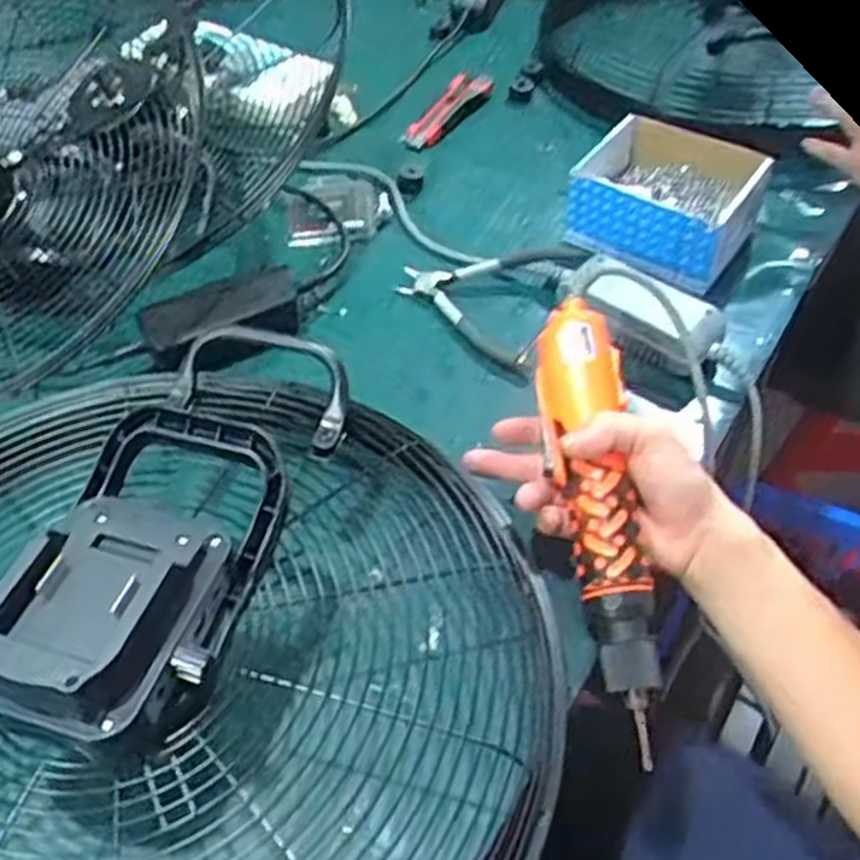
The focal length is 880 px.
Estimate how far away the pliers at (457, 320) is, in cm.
67.6
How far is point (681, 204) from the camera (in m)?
0.673
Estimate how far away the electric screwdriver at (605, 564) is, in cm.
51.3
